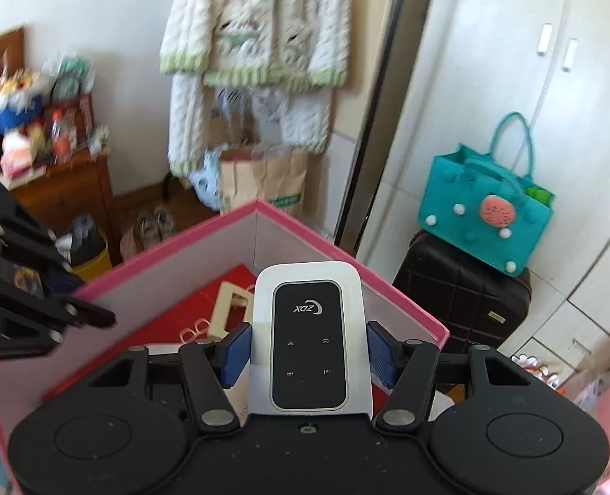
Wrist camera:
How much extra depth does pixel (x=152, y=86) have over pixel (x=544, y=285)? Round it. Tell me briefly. Pixel (x=152, y=86) sits 45 centimeters further back.
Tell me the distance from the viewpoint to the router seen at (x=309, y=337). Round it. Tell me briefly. The depth is 13 centimeters.
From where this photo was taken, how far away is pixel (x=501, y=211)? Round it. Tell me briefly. Estimated at 54 centimeters.
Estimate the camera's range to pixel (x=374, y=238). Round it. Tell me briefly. Approximately 108 centimeters.
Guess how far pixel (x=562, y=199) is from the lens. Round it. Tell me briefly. About 58 centimeters from the camera.
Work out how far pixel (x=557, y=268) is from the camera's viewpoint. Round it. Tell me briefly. Somewhere near 66 centimeters.
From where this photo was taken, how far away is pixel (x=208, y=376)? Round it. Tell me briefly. I'd say 7 centimeters.
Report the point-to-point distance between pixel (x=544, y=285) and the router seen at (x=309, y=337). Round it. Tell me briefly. ~92 centimeters
